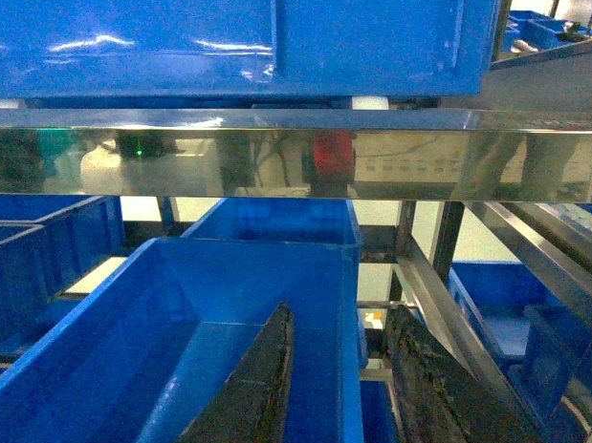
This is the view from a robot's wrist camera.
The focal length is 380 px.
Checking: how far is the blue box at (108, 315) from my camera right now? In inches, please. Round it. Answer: 19
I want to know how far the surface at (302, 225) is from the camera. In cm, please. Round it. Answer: 106
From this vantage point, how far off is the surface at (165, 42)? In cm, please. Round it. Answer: 23
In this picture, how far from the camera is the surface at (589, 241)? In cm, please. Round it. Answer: 48
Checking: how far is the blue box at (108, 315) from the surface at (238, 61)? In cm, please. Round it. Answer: 40
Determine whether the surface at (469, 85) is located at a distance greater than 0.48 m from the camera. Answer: No.
